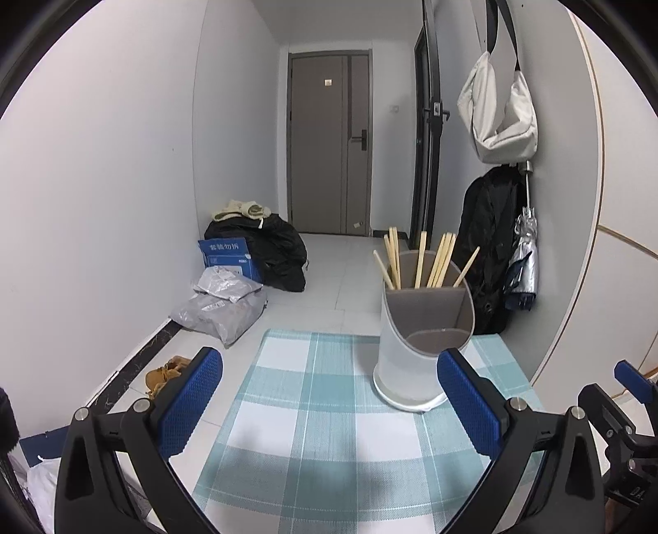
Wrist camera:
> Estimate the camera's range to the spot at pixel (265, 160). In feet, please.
6.7 ft
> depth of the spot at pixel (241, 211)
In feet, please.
4.3 ft
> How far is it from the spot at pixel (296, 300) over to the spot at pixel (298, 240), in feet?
1.1 ft
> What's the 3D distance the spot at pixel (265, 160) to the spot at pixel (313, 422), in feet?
7.4 ft
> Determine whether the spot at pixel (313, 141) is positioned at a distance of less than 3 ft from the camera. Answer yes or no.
No
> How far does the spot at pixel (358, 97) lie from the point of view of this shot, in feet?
6.6 ft
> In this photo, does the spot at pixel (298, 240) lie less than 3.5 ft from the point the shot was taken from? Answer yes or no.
No
